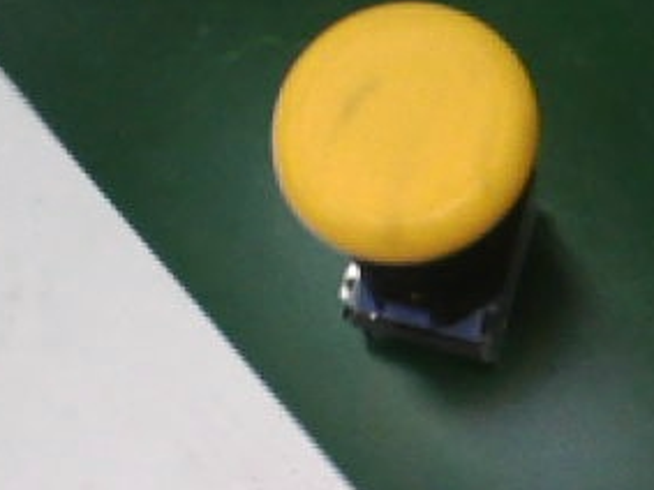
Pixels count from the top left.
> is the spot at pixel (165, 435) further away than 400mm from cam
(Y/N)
N
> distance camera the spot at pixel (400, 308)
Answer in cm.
Around 20.5cm.
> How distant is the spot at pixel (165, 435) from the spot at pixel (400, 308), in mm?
Approximately 119mm.
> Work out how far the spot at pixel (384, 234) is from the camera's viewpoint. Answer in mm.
I'd estimate 157mm.
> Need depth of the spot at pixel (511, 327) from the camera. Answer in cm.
22.3cm from the camera.
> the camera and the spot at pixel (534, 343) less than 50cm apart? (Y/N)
Y
